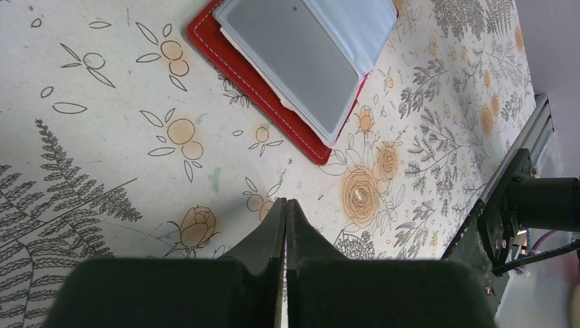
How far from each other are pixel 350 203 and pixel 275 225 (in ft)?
0.347

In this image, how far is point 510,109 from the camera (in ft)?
1.375

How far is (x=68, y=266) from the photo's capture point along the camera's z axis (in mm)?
105

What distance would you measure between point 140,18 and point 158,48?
14mm

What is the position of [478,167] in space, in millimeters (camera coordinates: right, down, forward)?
(215, 0, 336)

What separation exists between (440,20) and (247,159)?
0.895 ft

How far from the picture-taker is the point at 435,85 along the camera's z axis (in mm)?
283

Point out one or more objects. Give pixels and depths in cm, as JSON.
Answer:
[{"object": "grey card", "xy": [294, 62], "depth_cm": 16.3}]

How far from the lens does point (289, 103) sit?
6.28 inches

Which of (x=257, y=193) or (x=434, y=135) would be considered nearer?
(x=257, y=193)

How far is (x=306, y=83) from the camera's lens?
16.7 cm

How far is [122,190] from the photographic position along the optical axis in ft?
0.383

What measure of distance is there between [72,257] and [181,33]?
0.103 meters

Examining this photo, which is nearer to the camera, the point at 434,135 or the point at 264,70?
the point at 264,70

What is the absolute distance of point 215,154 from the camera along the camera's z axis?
142 mm

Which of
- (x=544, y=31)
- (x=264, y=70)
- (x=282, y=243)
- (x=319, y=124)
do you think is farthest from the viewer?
(x=544, y=31)

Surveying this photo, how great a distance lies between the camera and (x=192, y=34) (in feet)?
0.435

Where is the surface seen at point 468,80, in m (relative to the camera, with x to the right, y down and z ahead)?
(0.203, -0.100, 0.334)
